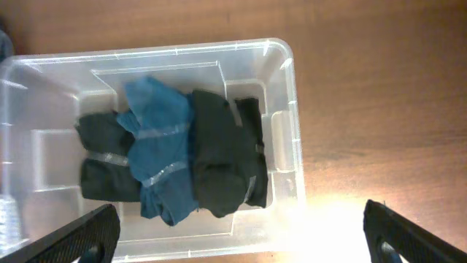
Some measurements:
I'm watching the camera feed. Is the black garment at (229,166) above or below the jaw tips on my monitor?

Above.

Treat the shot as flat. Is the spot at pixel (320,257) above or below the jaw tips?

Below.

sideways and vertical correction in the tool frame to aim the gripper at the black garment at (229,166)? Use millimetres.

Left: 4 millimetres, down: 119 millimetres.

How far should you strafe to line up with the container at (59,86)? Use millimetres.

Left: 287 millimetres.

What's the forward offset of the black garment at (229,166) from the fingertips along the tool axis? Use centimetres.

Around 21.9 centimetres.

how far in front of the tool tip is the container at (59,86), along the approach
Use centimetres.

Around 31.0 centimetres.

